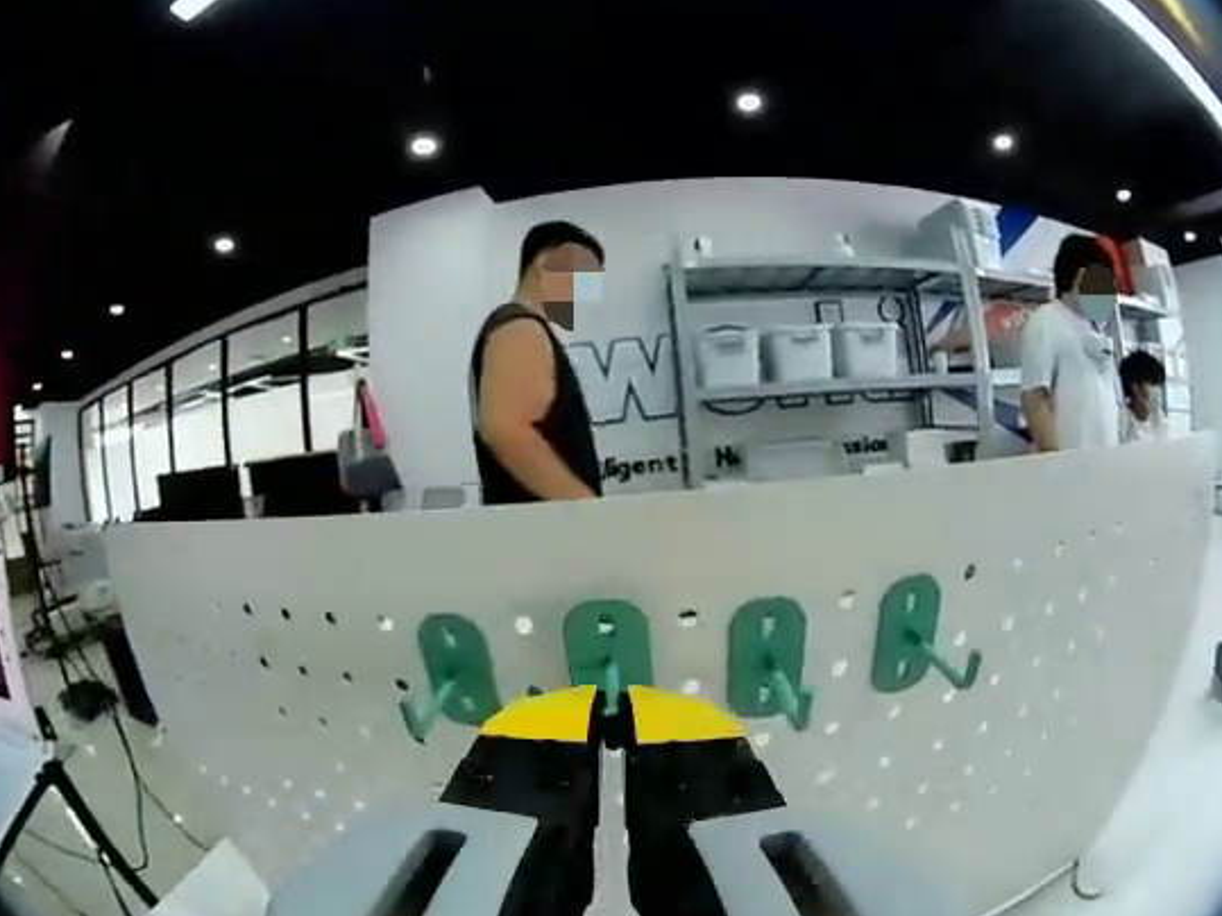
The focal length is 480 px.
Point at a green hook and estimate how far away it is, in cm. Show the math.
Location: (606, 649)
Endpoints: (567, 661), (649, 655)
Span in the image = sqrt((649 - 567)**2 + (661 - 655)**2) = 82 px
True span ~ 2.5 cm
Depth = focal length * true span / span in the image = 480 * 2.5 / 82 = 14.6 cm
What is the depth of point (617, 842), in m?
0.15
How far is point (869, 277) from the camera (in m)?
2.06
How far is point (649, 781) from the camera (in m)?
0.07
